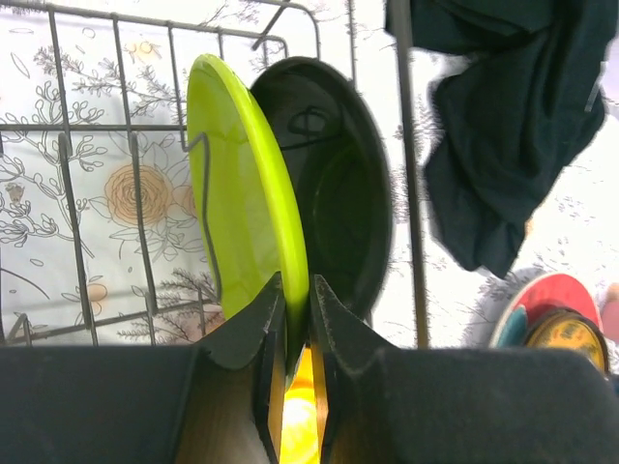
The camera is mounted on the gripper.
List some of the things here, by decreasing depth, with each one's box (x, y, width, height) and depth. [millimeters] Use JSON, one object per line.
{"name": "red plate", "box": [489, 273, 113, 74], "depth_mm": 412}
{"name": "black cloth", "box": [410, 0, 208, 277], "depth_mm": 322}
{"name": "black bowl", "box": [251, 57, 142, 261], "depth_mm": 174}

